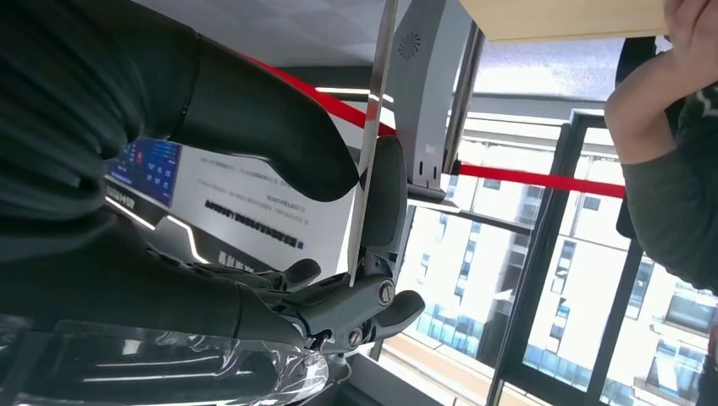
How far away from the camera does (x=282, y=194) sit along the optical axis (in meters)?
3.605

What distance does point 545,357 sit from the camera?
120.78 inches

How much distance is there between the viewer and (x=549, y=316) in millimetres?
3086

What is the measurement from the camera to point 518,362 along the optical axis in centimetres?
314.7

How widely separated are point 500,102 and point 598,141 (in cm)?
85.1

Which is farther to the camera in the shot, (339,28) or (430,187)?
(339,28)

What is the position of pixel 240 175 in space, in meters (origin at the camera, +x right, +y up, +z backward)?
(-1.324, 0.361, -4.073)

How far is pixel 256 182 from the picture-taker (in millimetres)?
3882

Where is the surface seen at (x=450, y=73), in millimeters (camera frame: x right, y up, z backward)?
(332, 488, -1316)

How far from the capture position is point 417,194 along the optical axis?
4.085ft

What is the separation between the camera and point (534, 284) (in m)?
2.982

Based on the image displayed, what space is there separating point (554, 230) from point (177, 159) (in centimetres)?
460.2

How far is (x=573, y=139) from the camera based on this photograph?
9.801 feet

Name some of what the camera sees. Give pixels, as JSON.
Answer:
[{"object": "card", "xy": [370, 144]}]

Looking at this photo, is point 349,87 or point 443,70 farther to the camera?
point 349,87

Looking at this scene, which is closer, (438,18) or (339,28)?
(438,18)

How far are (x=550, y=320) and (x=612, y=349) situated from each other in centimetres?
46.3

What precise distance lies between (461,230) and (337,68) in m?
1.987
